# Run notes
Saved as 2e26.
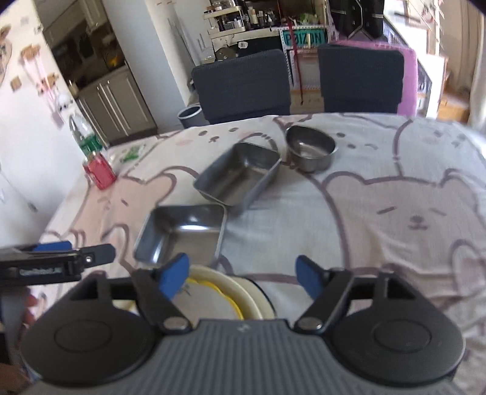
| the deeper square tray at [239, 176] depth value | 422 mm |
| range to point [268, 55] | 718 mm |
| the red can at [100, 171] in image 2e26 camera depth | 489 mm |
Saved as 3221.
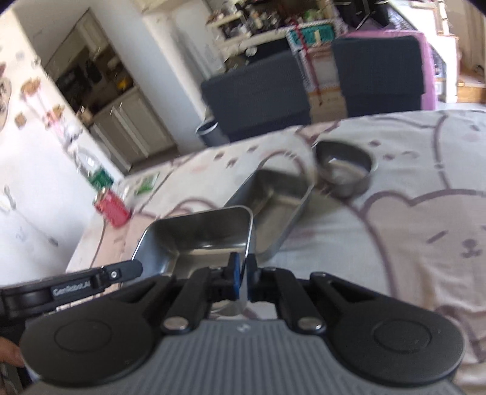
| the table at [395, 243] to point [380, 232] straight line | 27 mm |
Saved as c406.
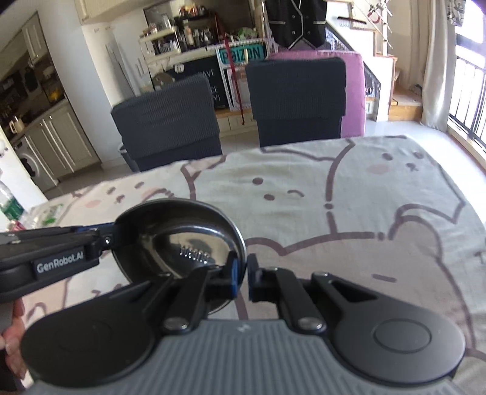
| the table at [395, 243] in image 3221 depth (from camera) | 242 mm |
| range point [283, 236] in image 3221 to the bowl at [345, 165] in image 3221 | 169 mm |
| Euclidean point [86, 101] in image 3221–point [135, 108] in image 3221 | 1145 mm |
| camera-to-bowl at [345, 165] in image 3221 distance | 350 mm |
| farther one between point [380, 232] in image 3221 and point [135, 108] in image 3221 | Point [135, 108] in image 3221 |
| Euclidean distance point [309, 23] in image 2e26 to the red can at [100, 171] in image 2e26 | 1874 mm |
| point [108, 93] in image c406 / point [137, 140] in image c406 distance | 1352 mm |
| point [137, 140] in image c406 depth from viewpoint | 779 mm |
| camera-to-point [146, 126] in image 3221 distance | 2236 mm |
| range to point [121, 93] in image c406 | 1784 mm |
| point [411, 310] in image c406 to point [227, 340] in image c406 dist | 57 mm |
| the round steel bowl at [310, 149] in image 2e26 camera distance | 420 mm |
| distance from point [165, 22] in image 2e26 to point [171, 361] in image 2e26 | 2426 mm |
